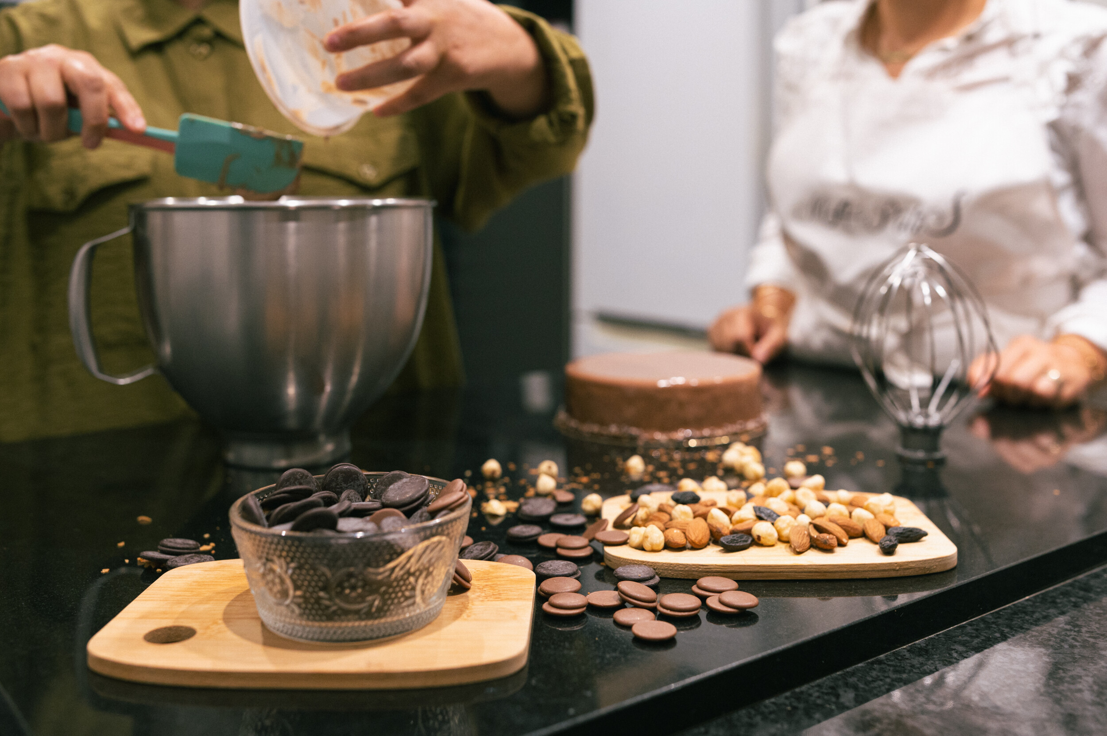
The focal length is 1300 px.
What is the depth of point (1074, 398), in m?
1.15
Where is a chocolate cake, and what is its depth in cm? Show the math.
Pixel: (662, 398)
Opposite edges: (565, 400), (760, 395)
Size in the image = sqrt((760 - 565)^2 + (400 - 395)^2) = 195 px
True size: about 15.8 cm
Depth = focal length * true size / size in the image = 1300 * 15.8 / 195 = 105.3 cm
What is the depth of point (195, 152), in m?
0.93
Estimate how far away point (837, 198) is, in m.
1.35
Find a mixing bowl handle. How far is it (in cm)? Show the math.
Pixel: (85, 315)
Opposite edges: (81, 246), (106, 381)
Size in the image = sqrt((106 - 81)^2 + (381 - 246)^2) = 137 px
True size: about 9.9 cm
Depth = focal length * true size / size in the image = 1300 * 9.9 / 137 = 93.9 cm
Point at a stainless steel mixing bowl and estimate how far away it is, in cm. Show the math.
Pixel: (275, 313)
Opposite edges: (72, 317), (424, 310)
Size in the image = sqrt((424 - 72)^2 + (317 - 310)^2) = 352 px
True size: about 24.3 cm
Depth = focal length * true size / size in the image = 1300 * 24.3 / 352 = 89.7 cm
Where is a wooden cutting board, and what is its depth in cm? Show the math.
Pixel: (290, 663)
Opposite edges: (91, 640), (529, 633)
Size in the image = sqrt((529 - 91)^2 + (640 - 633)^2) = 438 px
True size: about 22.3 cm
Depth = focal length * true size / size in the image = 1300 * 22.3 / 438 = 66.2 cm
